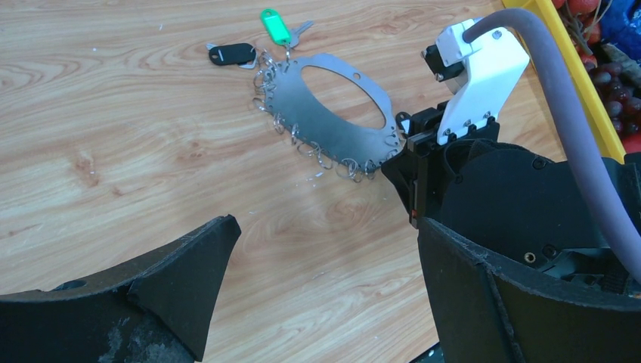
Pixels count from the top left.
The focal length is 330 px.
**Still short of the silver key at (297, 30) after the jaws advance 400 millimetres straight ahead? Format: JSON**
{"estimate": false}

**The black tag is how far from the camera? Use mm. Format: JSON**
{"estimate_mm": 340}

**Follow the gripper's pointing line: does it get within 39 millimetres of the silver key at (297, 30)? Format: JSON**
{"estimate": false}

**how much left or right till im lined up with the black tag
Use mm. Format: JSON Use signs: + is right.**
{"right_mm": -95}

